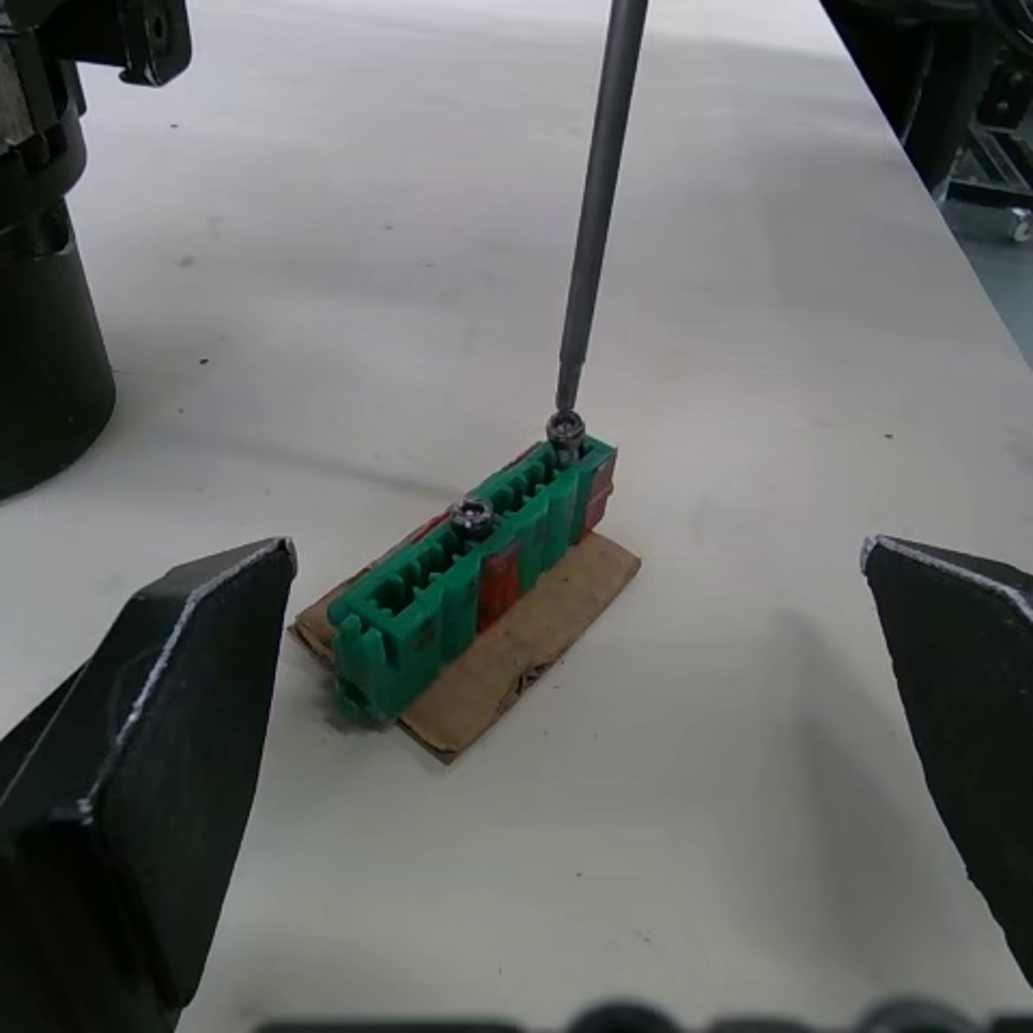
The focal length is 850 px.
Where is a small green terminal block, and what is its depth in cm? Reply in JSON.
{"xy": [442, 586], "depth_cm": 9.9}
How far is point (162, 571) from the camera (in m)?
0.114
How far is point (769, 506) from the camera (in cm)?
13.4
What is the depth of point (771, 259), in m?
0.198
